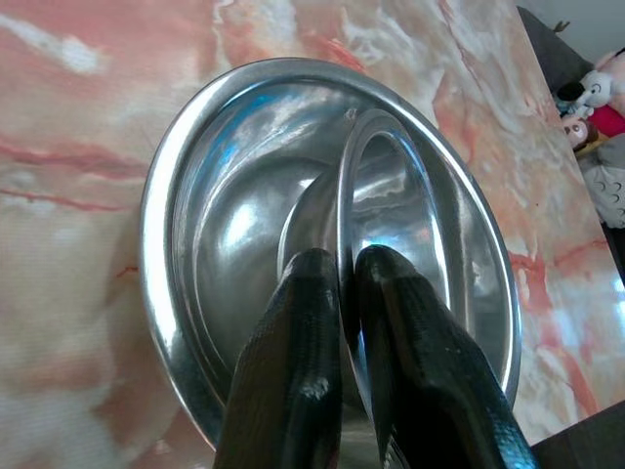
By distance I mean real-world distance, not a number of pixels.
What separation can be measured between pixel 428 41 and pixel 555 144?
0.194m

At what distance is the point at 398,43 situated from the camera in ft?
0.974

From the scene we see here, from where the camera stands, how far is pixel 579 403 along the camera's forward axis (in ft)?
0.927

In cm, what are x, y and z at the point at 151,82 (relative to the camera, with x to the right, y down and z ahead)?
(-6.9, -6.6, 16.4)

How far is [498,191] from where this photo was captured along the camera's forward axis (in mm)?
309

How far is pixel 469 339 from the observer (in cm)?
6.7

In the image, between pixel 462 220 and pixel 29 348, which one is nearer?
pixel 29 348

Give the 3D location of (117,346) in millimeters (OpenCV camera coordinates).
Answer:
(-63, 34, 124)

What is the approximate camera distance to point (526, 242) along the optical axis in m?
0.308

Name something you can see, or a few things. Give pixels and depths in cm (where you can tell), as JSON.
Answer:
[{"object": "larger bowl", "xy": [186, 225]}, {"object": "smaller bowl", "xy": [391, 195], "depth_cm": 18.3}]

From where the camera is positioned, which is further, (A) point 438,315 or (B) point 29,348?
(B) point 29,348

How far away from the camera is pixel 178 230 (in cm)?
12.5

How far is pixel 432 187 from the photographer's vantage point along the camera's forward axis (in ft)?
0.622

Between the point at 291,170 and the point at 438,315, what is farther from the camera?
the point at 291,170

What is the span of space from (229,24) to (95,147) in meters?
0.103

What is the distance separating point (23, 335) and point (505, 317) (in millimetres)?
189

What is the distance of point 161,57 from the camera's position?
17.1 cm

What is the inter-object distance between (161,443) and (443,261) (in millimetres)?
142
